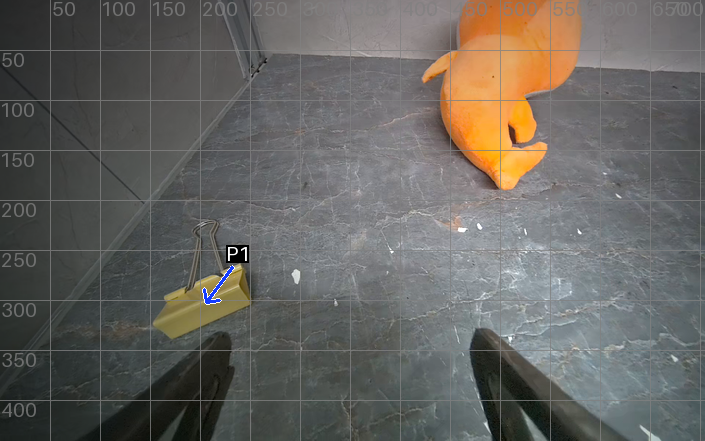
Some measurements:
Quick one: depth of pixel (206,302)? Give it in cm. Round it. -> 15 cm
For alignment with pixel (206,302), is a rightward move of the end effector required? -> No
